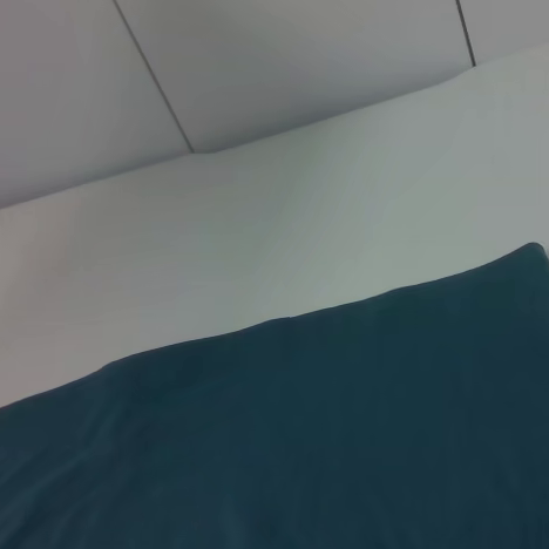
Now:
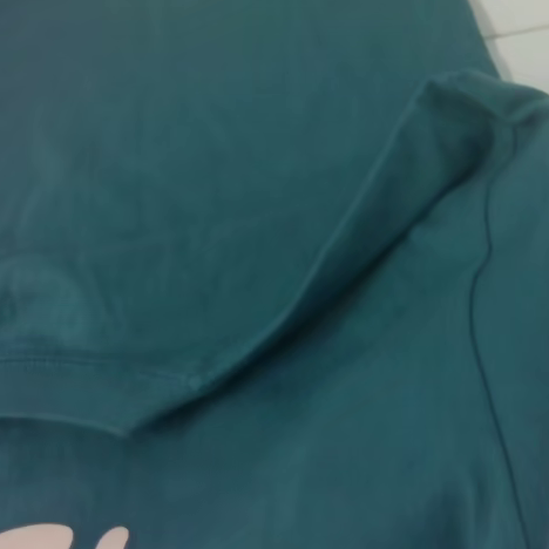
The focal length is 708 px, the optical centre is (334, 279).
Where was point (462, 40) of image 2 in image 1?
out of view
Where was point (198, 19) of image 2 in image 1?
[365, 405]
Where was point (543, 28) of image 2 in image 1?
out of view
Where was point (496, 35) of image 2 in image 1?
out of view
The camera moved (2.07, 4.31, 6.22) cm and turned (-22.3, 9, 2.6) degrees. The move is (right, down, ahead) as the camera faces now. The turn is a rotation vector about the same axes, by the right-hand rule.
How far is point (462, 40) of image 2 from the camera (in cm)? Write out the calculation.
In image 1: out of view, so can't triangulate
Depth ≈ 31.6 cm
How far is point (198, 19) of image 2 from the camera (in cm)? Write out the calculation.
In image 1: (365, 405)
Lens distortion: small
Corrected for the turn = (365, 405) rotated by (22.3, -9, -2.6) degrees = (251, 126)
Parallax in y = 126 - 19 = 107 px
Pixels from centre = 126 - 279 = -153 px
Depth = (focal length · move down - pixels from centre · move ahead) / parallax = (708 · 4.31 - (-153) · 6.22) / 107 = (3051.48 - (-951.66)) / 107 = 4003.14 / 107 = 37.4 cm
